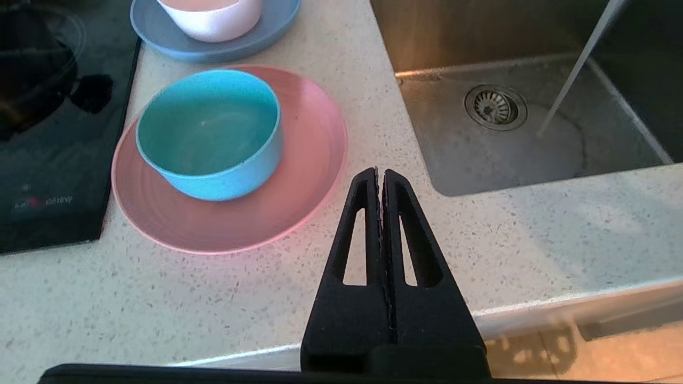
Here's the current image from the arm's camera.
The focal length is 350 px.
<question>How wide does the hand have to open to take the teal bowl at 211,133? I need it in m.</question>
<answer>0.115 metres</answer>
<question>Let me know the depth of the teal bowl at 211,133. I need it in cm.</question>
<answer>32.9 centimetres</answer>
